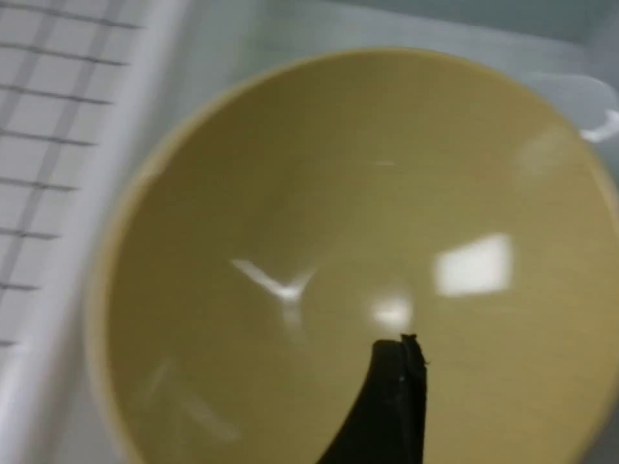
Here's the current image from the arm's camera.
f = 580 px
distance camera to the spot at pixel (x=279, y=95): 286 mm
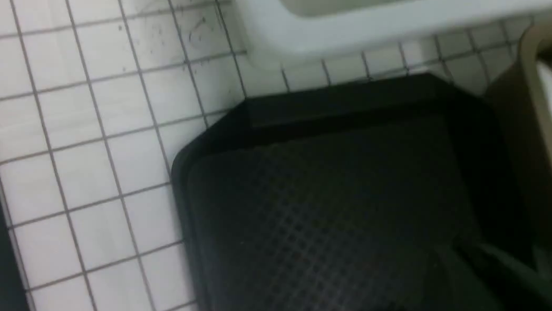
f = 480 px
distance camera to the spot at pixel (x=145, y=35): 400 mm
